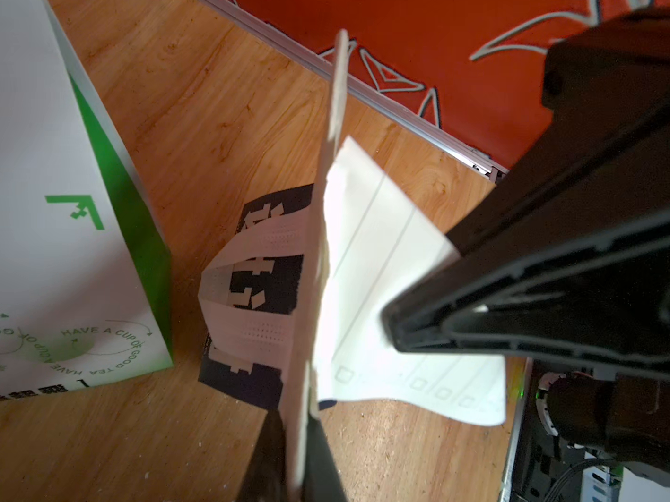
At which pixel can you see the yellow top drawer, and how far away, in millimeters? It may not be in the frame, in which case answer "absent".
absent
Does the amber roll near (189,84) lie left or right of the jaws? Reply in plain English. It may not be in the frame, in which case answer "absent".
absent
Any white-and-green bag in view? True or false?
True
